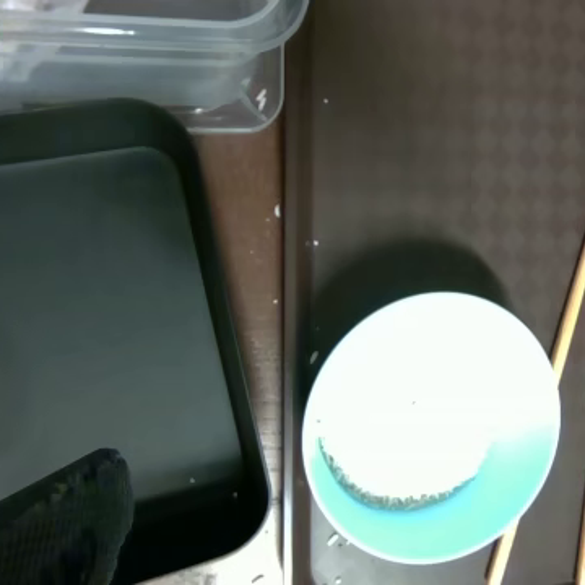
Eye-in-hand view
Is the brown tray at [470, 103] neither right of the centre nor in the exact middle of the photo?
No

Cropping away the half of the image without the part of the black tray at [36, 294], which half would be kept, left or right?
Left

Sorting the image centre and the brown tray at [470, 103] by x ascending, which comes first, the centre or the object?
The centre

